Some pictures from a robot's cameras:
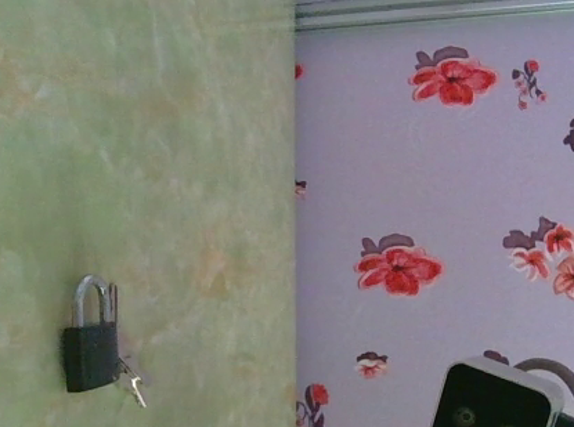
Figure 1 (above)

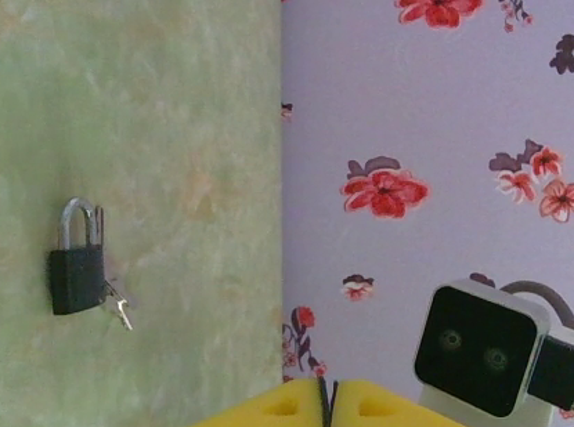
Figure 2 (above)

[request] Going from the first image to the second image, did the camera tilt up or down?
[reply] Down.
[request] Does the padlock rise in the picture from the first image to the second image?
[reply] Yes.
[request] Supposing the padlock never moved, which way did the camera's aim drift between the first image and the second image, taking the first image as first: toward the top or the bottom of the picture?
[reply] The bottom.
